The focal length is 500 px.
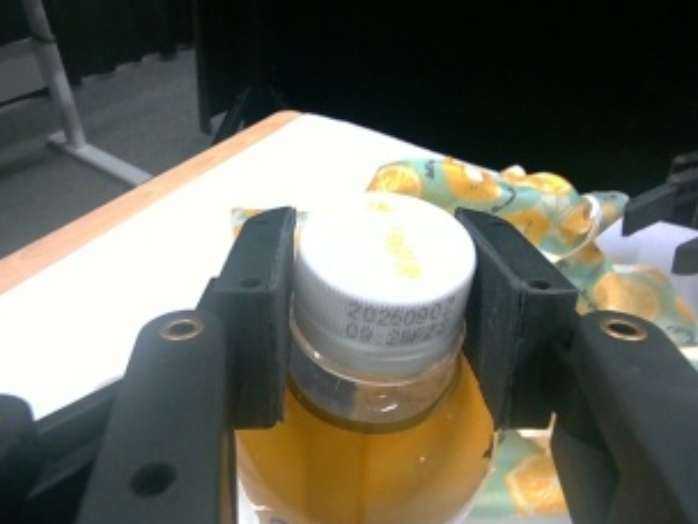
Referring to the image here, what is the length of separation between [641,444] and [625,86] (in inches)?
47.75

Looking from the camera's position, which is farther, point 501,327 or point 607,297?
point 607,297

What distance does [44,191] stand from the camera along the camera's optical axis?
62.93 inches

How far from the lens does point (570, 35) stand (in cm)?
107.4

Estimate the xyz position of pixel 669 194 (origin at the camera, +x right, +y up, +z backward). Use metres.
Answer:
(0.216, 0.046, -0.337)

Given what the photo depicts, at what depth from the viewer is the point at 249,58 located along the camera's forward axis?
1506mm

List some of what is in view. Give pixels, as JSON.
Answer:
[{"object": "white cap", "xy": [384, 274]}]

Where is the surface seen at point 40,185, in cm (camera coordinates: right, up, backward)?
(-102.1, 25.5, -162.6)

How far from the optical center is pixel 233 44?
4.828ft

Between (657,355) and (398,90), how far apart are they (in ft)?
4.597

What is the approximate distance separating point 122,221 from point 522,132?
104.2 centimetres

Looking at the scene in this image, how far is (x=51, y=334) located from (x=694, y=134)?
1185 mm

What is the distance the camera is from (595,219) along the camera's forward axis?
14.33 inches

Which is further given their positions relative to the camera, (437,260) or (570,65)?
(570,65)

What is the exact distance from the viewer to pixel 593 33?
1.048m

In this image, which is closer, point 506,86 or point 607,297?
point 607,297

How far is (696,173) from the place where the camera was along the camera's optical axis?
343mm

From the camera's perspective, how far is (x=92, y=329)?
0.355m
